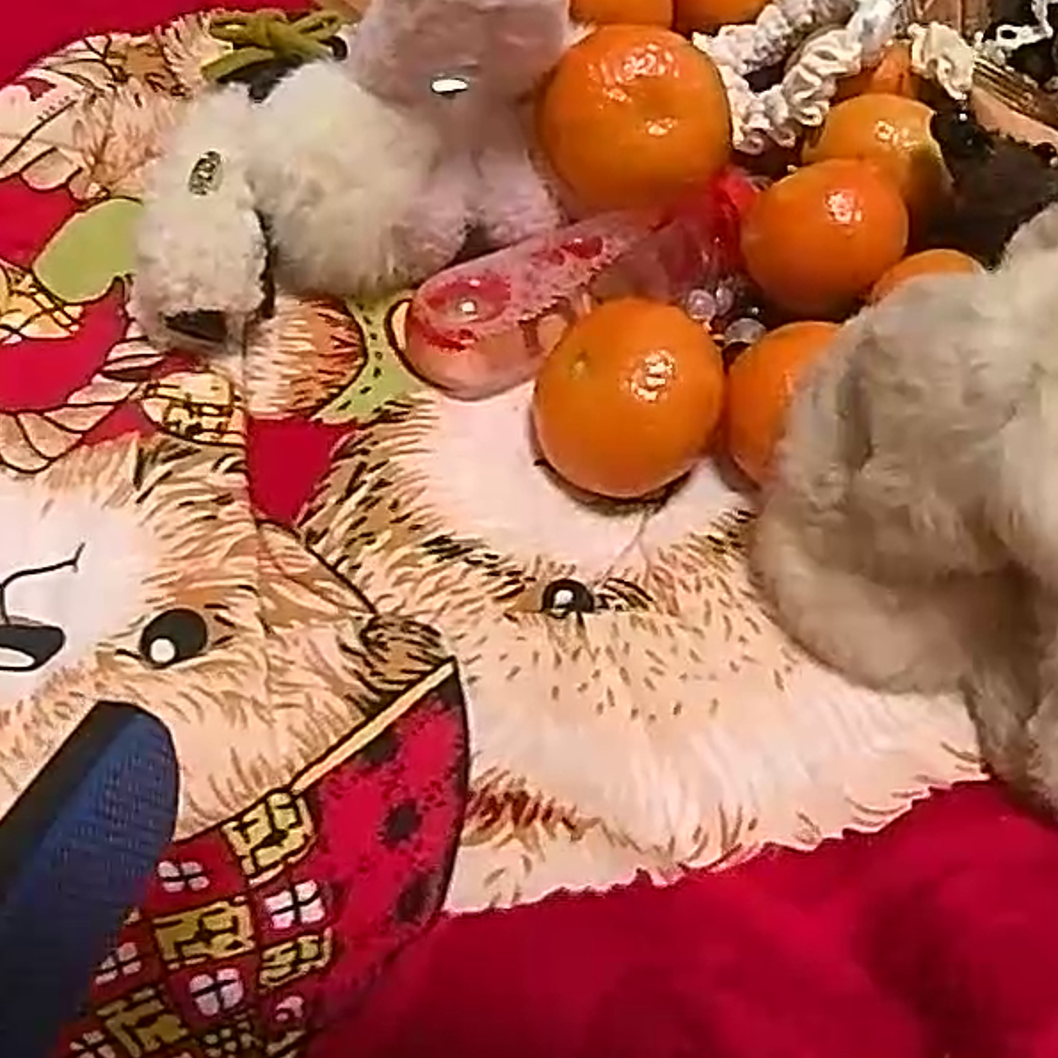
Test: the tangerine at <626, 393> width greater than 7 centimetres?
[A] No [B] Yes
A
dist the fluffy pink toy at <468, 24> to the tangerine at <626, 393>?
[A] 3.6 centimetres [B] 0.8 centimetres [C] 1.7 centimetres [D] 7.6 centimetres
D
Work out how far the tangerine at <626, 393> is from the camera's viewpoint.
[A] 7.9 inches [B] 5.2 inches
A
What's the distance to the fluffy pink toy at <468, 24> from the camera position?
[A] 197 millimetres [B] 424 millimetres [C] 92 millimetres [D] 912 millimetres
A
